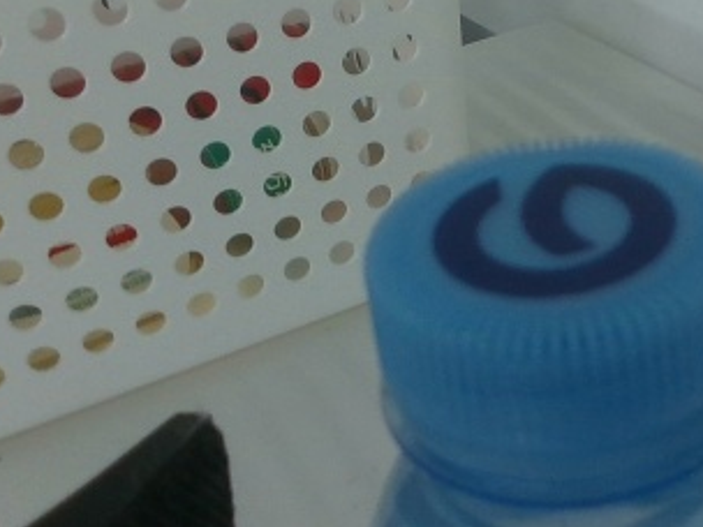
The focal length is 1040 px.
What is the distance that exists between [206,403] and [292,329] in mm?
38

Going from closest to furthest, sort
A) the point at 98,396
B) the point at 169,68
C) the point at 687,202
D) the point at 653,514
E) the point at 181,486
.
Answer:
the point at 181,486
the point at 653,514
the point at 169,68
the point at 98,396
the point at 687,202

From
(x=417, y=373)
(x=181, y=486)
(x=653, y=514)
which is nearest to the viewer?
(x=181, y=486)

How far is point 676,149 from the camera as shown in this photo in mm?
415

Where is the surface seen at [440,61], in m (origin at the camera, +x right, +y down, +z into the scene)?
(0.027, -0.062, 0.318)

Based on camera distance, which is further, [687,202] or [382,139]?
[687,202]

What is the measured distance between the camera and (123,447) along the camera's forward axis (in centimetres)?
32.6

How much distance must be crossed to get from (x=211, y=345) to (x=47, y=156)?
0.279ft

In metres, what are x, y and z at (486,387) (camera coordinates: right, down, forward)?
(0.039, 0.036, 0.302)

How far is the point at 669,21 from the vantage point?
0.48 m

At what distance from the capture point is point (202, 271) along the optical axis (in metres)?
0.33

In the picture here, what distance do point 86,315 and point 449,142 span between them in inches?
4.79

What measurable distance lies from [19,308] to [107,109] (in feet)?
0.23

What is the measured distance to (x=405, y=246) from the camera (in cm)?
35.0

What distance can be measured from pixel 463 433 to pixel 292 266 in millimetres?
83

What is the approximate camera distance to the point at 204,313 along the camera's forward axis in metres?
0.34

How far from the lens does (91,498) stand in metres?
0.10

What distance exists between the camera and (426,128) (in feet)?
1.08

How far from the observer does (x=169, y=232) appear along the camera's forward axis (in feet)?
1.04

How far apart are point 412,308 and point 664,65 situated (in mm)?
240

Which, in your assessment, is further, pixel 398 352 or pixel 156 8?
pixel 398 352

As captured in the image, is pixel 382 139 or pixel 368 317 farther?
pixel 368 317

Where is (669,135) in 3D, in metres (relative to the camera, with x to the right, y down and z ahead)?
(0.133, -0.054, 0.426)
